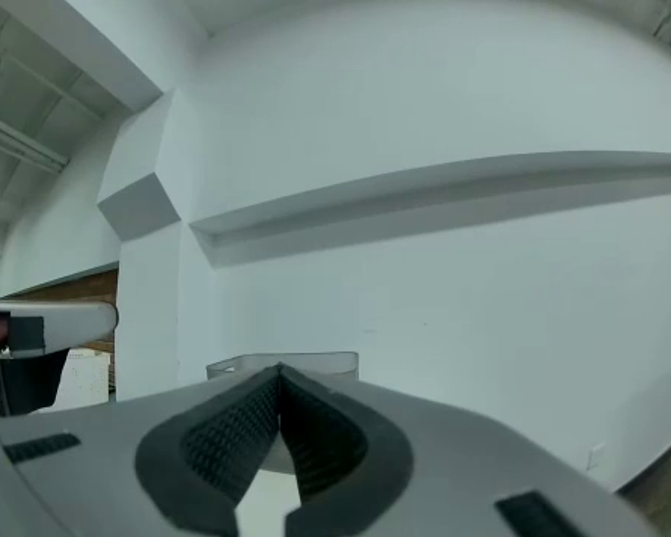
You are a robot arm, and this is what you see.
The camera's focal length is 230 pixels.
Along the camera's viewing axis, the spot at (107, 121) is 1158 mm out.
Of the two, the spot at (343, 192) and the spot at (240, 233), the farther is the spot at (240, 233).
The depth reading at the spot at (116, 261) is 789 mm.
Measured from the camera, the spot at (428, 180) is 711 mm away.
